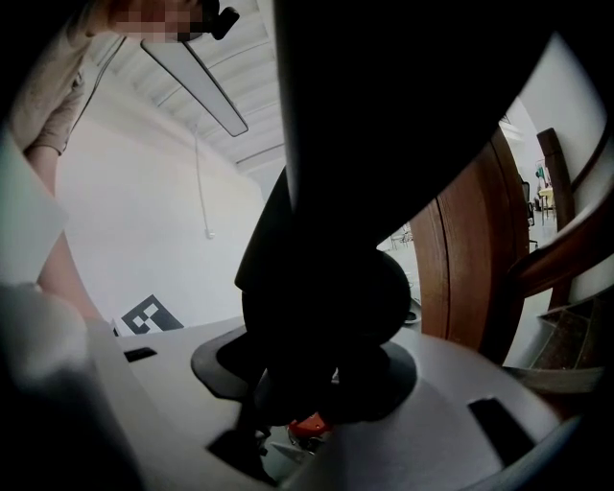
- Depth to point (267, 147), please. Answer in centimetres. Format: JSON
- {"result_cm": 207.3}
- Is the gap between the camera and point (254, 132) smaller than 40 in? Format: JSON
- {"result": false}
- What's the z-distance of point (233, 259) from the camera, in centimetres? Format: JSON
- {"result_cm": 163.4}
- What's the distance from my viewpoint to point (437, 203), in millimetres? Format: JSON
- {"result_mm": 163}
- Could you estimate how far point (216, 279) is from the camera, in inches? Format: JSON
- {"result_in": 48.9}
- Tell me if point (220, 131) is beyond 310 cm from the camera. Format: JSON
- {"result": false}
